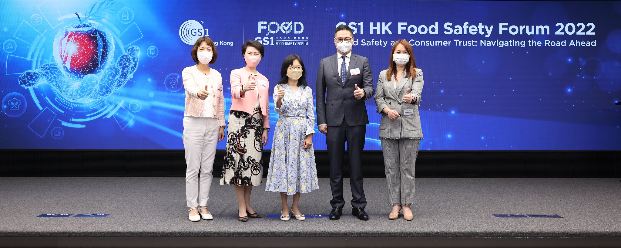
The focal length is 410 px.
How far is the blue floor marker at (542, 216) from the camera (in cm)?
325.4
